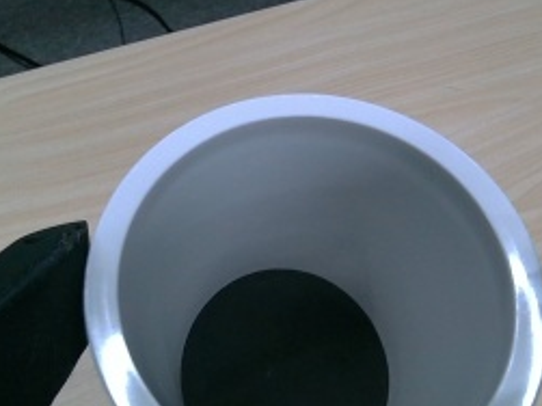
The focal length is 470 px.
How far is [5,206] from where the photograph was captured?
20.0cm

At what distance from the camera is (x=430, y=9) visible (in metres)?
0.283

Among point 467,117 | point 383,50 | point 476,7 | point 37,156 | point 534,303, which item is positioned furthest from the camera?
point 476,7

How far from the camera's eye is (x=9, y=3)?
1.178 m

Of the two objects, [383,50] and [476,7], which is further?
[476,7]

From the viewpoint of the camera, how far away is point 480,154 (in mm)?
225

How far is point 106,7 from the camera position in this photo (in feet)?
3.883

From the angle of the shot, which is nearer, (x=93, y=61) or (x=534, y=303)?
(x=534, y=303)

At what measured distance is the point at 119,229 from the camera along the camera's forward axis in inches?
3.29

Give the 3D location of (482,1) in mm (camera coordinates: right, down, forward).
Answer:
(131, -125, 290)

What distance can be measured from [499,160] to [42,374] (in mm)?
215

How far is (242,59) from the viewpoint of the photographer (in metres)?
0.254

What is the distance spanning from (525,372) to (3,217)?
198 millimetres

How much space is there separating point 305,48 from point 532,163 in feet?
0.430

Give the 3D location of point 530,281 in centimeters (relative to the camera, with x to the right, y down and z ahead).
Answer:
(4.5, 1.4, 8.1)

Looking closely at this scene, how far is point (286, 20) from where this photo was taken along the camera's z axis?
0.273 metres

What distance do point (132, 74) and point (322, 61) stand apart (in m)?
0.101

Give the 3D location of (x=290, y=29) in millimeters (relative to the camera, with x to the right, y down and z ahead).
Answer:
(11, -99, 269)

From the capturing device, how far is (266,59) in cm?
25.5

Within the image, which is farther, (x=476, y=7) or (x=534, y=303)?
(x=476, y=7)

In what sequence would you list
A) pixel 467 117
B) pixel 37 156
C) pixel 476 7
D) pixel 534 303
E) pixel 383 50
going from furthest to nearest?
pixel 476 7 > pixel 383 50 > pixel 467 117 > pixel 37 156 > pixel 534 303

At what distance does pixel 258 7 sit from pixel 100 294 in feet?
4.062
